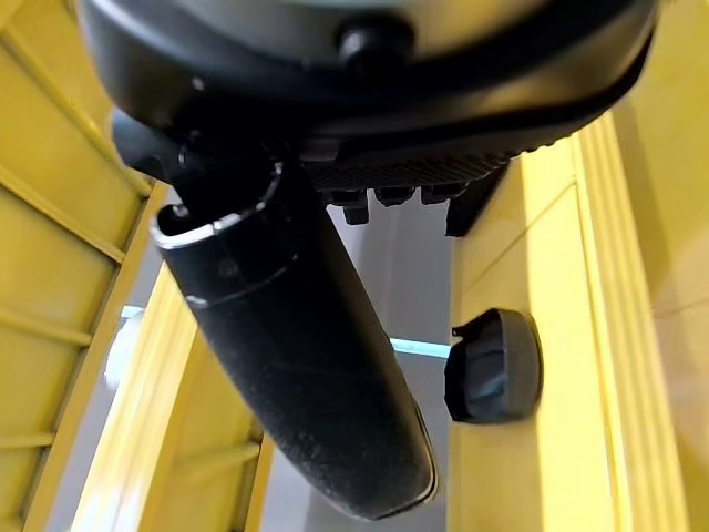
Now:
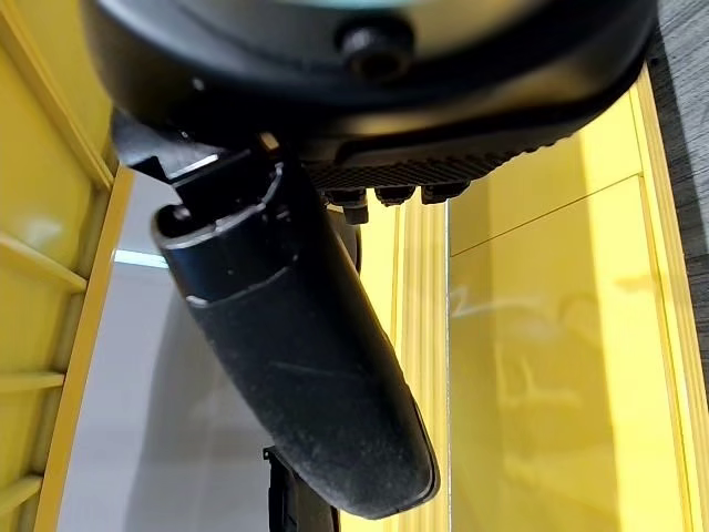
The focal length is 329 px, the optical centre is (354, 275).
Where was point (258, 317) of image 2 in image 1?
on the gripper
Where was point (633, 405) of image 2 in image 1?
out of view
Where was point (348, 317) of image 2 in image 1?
on the gripper
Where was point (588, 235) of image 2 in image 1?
out of view
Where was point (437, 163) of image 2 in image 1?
on the gripper
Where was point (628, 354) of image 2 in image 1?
out of view
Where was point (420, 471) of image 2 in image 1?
on the gripper
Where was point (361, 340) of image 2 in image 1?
on the gripper
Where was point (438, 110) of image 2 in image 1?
on the gripper
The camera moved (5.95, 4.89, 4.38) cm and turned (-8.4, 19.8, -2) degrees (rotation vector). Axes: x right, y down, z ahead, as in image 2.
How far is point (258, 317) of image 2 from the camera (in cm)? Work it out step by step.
Match in image 1: it moves with the camera, so can't triangulate
Depth ≈ 6.2 cm
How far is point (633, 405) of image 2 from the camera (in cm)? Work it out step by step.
Match in image 1: out of view, so can't triangulate
Depth ≈ 41.7 cm
